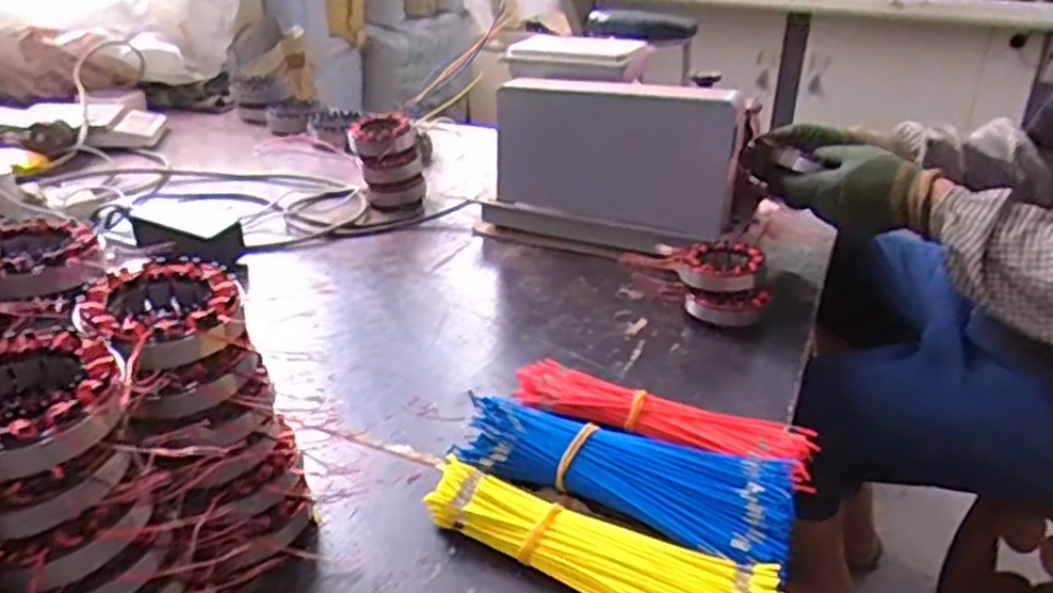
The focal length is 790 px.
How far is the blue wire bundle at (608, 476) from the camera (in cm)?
57.9
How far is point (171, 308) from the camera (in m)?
0.44
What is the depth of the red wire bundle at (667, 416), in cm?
65.0
